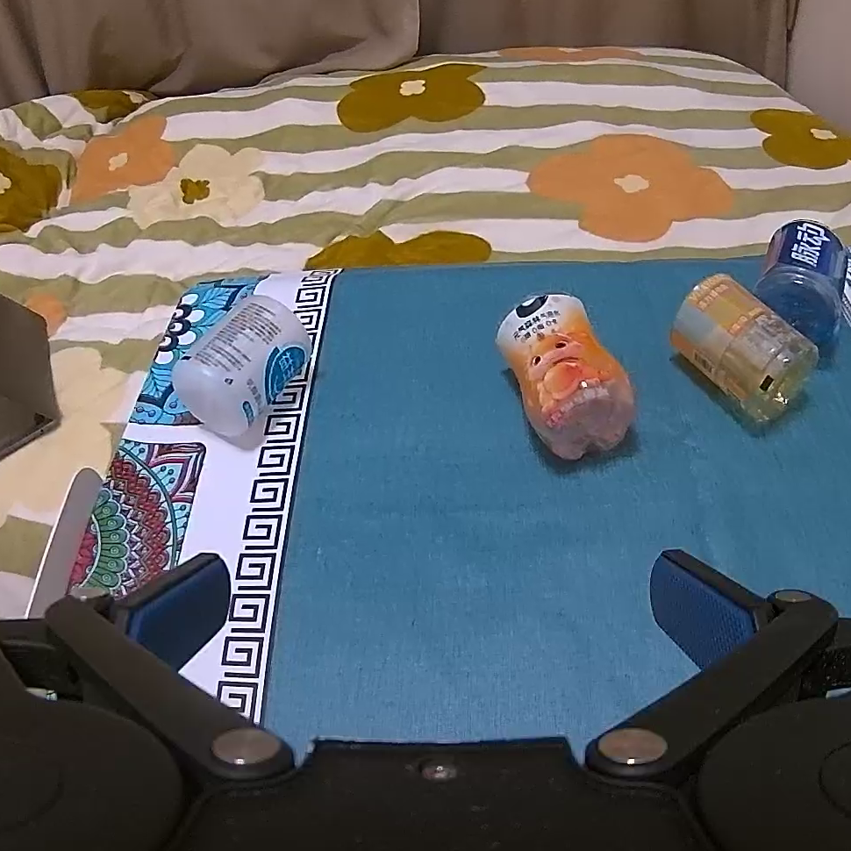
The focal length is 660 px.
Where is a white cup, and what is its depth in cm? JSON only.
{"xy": [244, 364], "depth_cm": 39.2}
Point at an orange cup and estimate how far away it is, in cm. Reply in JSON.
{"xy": [567, 373], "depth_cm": 35.7}
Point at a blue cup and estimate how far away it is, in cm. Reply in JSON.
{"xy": [804, 281], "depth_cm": 38.4}
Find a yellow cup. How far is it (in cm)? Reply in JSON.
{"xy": [742, 346], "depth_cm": 36.8}
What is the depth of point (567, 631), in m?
0.319
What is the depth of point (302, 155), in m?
1.043
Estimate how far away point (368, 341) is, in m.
0.471
